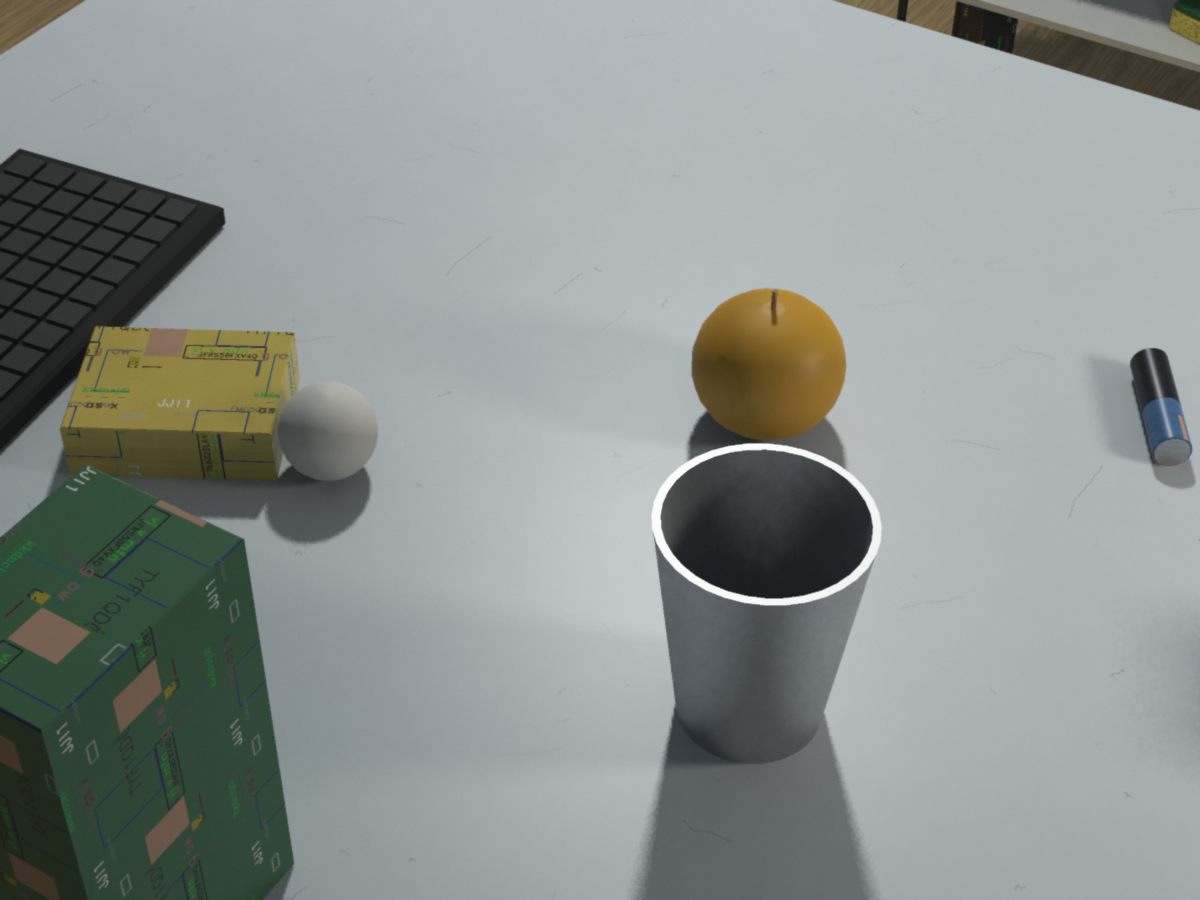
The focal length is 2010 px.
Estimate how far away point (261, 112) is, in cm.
114.5
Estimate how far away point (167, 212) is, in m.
1.04
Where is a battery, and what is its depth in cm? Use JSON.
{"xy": [1160, 407], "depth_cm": 93.8}
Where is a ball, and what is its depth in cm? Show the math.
Pixel: (328, 431)
Edges: (278, 431), (377, 431)
Apparent span = 377 - 278 = 99 px
Physical span ≈ 4.4 cm
Depth = focal length × physical span / apparent span = 2010 × 4.4 / 99 = 89.3 cm
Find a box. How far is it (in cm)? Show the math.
Pixel: (181, 403)
Edges: (70, 399), (284, 406)
Apparent span = √((284 - 70)² + (406 - 399)²) = 214 px
Physical span ≈ 9.8 cm
Depth = focal length × physical span / apparent span = 2010 × 9.8 / 214 = 92.0 cm
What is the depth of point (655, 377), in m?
0.98
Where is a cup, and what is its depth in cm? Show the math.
Pixel: (765, 549)
Edges: (695, 742), (791, 447)
Apparent span = √((791 - 695)² + (742 - 447)²) = 310 px
Physical span ≈ 12.5 cm
Depth = focal length × physical span / apparent span = 2010 × 12.5 / 310 = 81.0 cm
